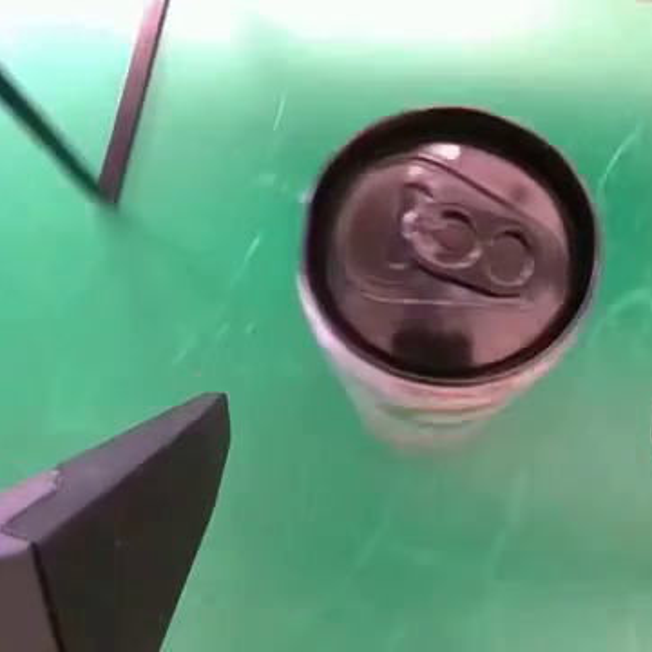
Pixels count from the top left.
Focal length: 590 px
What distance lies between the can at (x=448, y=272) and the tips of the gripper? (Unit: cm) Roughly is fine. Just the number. 3
